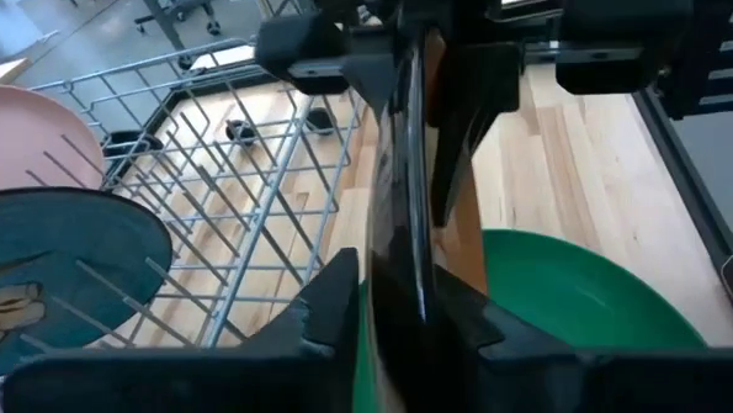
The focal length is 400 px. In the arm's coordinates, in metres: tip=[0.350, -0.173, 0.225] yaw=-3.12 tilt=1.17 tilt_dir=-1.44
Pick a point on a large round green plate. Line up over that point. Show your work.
Large round green plate: pixel (556, 284)
Going straight down, the gripper lands at: (379, 264)
Error right in the picture ≈ 0.105 m
Error up in the picture ≈ 0.108 m (measured in the arm's xy plane; from this camera angle, the point appears below the landing spot)
Picture right, in the arm's axes = (cos(yaw), sin(yaw)) = (cos(-3.12), sin(-3.12)) = (-1.000, -0.022)
Picture up, in the arm's axes = (-sin(yaw), cos(yaw)) = (0.022, -1.000)
Move = error right · picture right + error up · picture up = 0.105 · (-1.000, -0.022) + 0.108 · (0.022, -1.000) = (-0.103, -0.110) m
New position = tip + move = (0.350, -0.173) + (-0.103, -0.110) = (0.247, -0.283) m
Length of the move = √((-0.103)² + (-0.110)²) = 0.151 m
Lined up to begin with (within 0.02 m)? 0.151 ≥ 0.02, so no
